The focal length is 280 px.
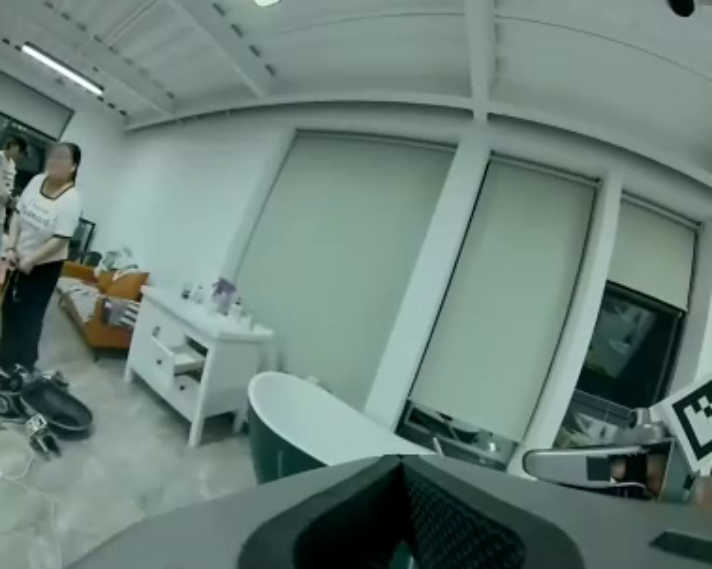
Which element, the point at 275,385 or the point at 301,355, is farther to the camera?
the point at 301,355

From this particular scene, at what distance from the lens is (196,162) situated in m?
2.888

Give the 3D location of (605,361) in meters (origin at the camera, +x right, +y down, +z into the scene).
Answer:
(1.571, 0.459, 1.351)

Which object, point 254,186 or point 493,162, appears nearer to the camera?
point 493,162

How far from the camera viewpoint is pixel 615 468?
140 millimetres

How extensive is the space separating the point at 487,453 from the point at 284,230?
2250mm

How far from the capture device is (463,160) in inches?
68.53

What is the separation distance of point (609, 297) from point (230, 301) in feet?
8.721

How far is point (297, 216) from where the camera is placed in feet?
7.707

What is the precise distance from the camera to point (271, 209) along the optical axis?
248.1cm

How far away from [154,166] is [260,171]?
206.9 cm

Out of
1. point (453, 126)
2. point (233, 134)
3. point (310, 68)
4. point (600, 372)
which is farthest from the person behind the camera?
point (233, 134)

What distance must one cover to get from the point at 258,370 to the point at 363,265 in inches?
42.05

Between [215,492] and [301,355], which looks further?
[301,355]

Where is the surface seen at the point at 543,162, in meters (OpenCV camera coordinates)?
(1.253, -0.879, 1.650)

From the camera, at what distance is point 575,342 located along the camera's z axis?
125.4 cm

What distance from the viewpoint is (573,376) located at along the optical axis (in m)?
1.217

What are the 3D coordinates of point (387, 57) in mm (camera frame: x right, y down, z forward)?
(174, -1604, 1744)

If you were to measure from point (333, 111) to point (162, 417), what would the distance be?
2.659m

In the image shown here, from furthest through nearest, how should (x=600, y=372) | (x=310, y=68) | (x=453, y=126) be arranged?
(x=310, y=68) > (x=453, y=126) > (x=600, y=372)

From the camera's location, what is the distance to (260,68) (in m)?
2.193

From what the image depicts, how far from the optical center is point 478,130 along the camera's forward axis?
1743 millimetres

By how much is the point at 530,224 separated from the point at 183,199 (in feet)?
10.505
